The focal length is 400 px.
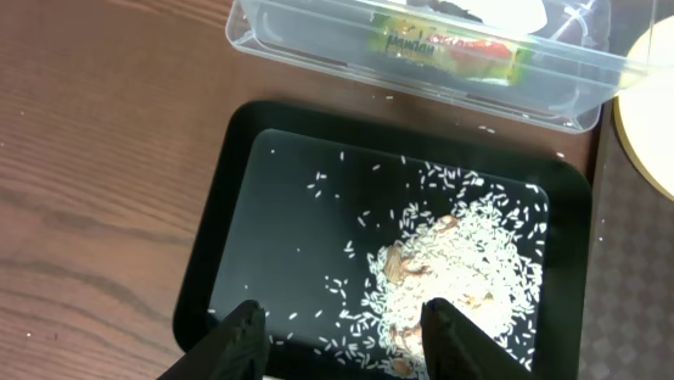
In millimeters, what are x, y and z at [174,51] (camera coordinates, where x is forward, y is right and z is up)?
(348, -145, 123)

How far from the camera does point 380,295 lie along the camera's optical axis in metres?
0.30

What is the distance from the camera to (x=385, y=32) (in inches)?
10.94

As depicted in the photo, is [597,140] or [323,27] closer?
[323,27]

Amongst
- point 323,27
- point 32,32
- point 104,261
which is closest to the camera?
point 323,27

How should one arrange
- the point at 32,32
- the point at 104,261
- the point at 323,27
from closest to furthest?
the point at 323,27
the point at 104,261
the point at 32,32

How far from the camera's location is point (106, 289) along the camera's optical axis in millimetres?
309

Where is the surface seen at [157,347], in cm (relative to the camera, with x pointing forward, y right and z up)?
(30.1, -13.6, -11.9)

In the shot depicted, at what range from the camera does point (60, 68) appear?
0.34 metres

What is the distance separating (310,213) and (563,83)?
211mm

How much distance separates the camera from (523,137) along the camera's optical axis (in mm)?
330

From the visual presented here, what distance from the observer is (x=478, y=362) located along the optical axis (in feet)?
0.21

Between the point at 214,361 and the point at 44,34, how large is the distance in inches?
16.16

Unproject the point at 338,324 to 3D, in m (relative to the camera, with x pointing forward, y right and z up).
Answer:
(0.301, 0.001, -0.102)

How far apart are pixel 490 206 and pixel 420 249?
2.69 inches

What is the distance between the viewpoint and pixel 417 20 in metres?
0.25

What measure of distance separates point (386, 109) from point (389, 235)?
0.11 metres

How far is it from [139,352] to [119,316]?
32 mm

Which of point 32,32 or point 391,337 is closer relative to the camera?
point 391,337

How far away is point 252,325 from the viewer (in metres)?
0.09

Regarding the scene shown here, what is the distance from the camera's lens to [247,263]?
0.31m

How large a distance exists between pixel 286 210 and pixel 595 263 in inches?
9.77

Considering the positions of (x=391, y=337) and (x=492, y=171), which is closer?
(x=391, y=337)
